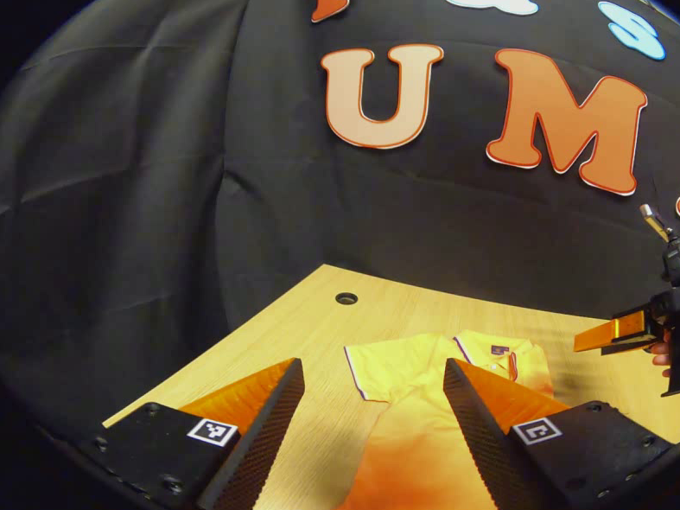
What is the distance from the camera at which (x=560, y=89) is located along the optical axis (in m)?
0.343

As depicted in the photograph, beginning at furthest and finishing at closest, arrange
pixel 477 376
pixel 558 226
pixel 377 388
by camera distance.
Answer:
pixel 558 226
pixel 377 388
pixel 477 376

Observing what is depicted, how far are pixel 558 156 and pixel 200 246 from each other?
1.012m

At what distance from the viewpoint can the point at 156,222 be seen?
0.645 metres

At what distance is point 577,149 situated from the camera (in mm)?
389

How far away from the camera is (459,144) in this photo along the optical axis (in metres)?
0.541

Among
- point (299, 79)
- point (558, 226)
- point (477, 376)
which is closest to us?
point (477, 376)

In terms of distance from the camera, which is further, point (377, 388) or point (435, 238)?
point (435, 238)

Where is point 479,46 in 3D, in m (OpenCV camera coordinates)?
(0.298, -0.539, 0.387)

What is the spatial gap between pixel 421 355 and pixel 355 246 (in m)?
0.420

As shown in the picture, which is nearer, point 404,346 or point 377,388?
point 377,388

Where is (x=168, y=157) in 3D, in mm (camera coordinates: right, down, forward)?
(-483, -293, 613)

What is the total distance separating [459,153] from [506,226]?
0.754 feet

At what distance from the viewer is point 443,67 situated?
46.1 centimetres

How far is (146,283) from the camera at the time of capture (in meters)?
0.652

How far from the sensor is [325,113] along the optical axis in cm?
65.8

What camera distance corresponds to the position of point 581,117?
34.6 cm

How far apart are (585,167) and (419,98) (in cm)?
42.8

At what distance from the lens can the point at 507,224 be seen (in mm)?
571

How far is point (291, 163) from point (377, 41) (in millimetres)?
458

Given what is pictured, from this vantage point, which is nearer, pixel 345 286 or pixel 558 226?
pixel 558 226

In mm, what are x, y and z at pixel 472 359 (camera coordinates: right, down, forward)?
(249, 233, 455)

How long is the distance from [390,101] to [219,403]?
2.292ft
